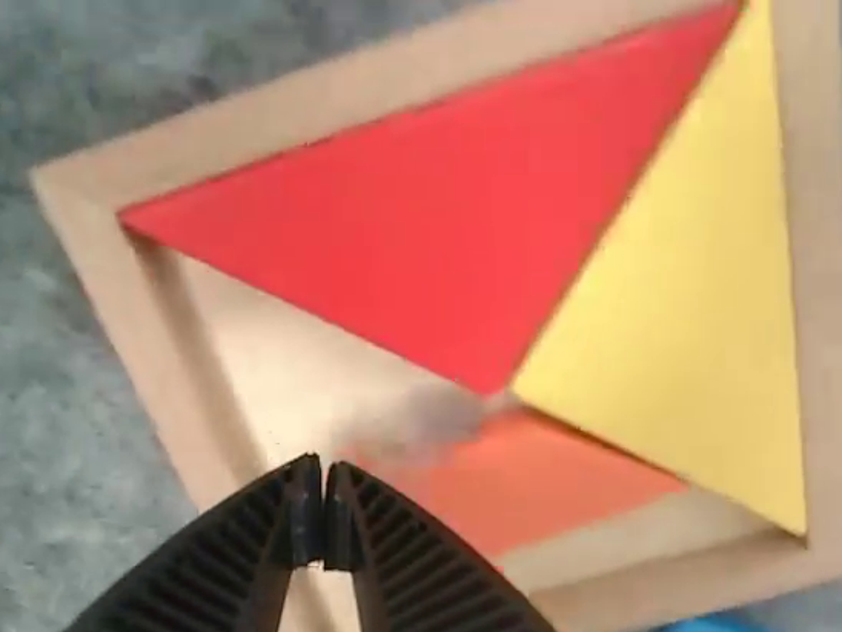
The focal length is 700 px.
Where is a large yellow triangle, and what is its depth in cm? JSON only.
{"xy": [666, 352], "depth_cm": 12.3}
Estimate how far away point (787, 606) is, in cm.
15.9
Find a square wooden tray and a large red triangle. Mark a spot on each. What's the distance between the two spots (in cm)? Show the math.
Square wooden tray: at (249, 383), depth ≈ 13.1 cm
Large red triangle: at (434, 229), depth ≈ 11.3 cm
Difference across the image ≈ 4.1 cm
Depth difference = 13.1 − 11.3 = 1.8 cm
Straight-line distance = √(difference across the image² + depth difference²) = √(4.1² + 1.8²) = 4.5 cm
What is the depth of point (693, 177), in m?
0.111
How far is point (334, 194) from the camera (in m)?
0.110
